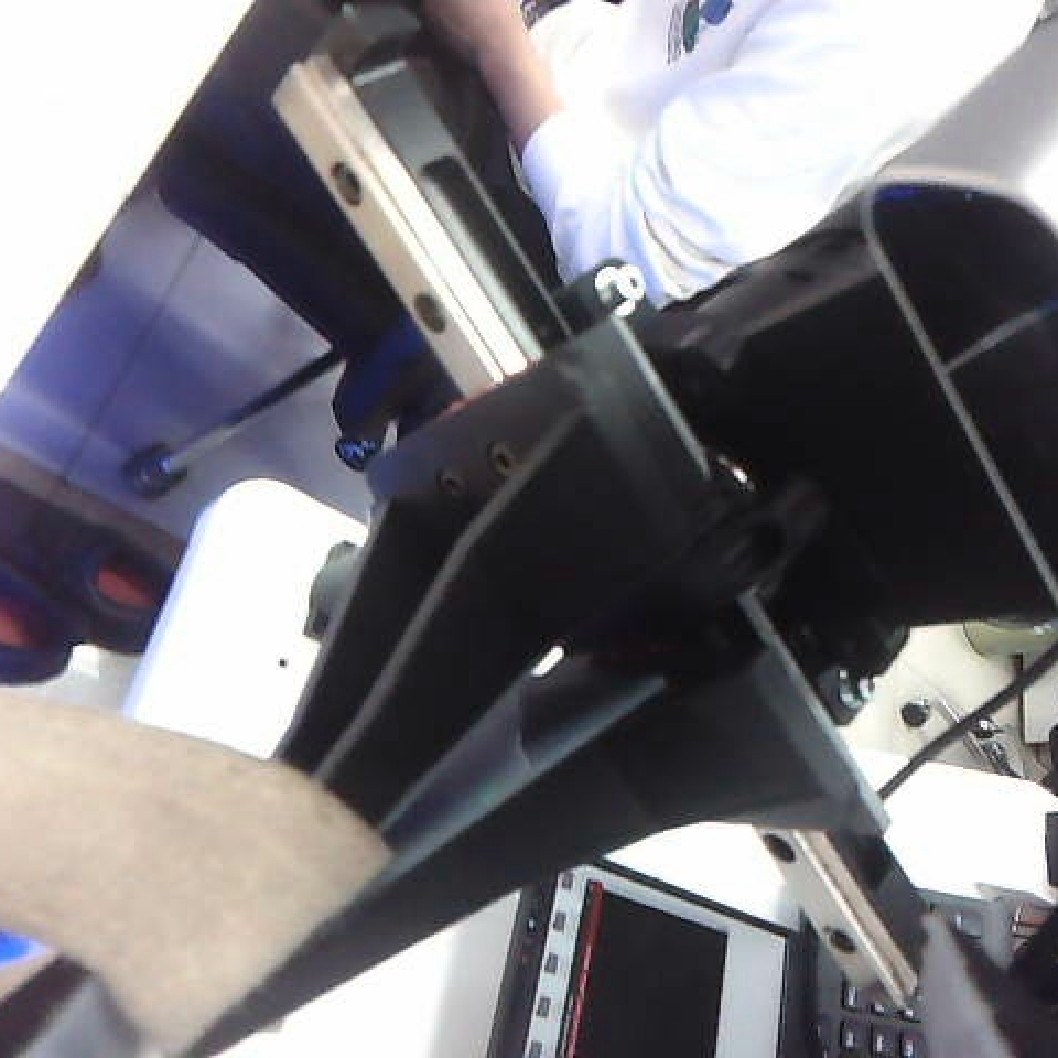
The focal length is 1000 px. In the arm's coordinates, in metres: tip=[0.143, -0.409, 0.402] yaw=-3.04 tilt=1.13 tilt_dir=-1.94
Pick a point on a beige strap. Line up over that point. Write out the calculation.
Beige strap: at (166, 858)
Where the gripper would land: (382, 938)
Gap right in the image ≈ -0.025 m
Gap up in the image ≈ 0.006 m
Image right, in the arm's axes = (cos(yaw), sin(yaw)) = (cos(-3.04), sin(-3.04)) = (-0.995, -0.101)
Image up, in the arm's axes = (-sin(yaw), cos(yaw)) = (0.101, -0.995)
Move = gap right * image right + gap up * image up = -0.025 * (-0.995, -0.101) + 0.006 * (0.101, -0.995) = (0.025, -0.003) m
Target = tip + move = (0.143, -0.409) + (0.025, -0.003) = (0.168, -0.412) m
Distance to move = sqrt(0.025^2 + (-0.003)^2) = 0.025 m
Lined up to begin with (within 0.02 m)? 0.025 >= 0.02, so no
